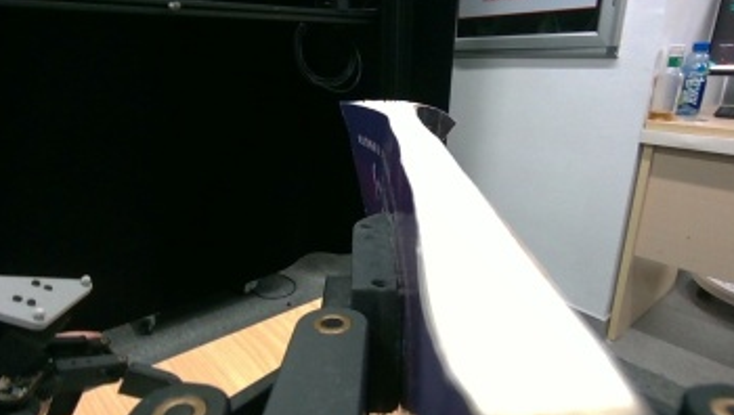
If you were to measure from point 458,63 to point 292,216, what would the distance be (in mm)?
850

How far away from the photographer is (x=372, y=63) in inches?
63.67

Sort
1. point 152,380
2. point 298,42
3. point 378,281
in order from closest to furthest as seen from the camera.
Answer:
point 378,281, point 152,380, point 298,42

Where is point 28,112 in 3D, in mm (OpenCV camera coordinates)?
(-803, -226, 1089)

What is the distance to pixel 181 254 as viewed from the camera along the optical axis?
147.4 centimetres

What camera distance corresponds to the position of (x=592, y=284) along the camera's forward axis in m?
1.522

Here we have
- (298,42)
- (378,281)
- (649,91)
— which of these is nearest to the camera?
(378,281)

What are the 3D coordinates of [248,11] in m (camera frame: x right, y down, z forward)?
(-0.324, -0.536, 1.264)

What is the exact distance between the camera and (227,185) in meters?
1.503

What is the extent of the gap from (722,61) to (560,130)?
0.567m

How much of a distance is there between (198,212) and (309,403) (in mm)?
1506

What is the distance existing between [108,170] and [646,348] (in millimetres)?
1752

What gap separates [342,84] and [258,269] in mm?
736

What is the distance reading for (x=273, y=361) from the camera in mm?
500

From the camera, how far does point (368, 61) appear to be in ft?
5.323

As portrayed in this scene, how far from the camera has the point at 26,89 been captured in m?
1.073

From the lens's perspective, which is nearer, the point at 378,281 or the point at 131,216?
the point at 378,281

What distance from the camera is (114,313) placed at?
1.390 meters

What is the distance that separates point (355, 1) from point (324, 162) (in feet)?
1.849

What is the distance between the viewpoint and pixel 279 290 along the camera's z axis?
1848mm

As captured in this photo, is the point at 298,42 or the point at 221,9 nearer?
the point at 221,9

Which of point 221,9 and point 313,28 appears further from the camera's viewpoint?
point 313,28

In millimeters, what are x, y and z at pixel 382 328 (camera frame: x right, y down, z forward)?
(3, 24, 88)
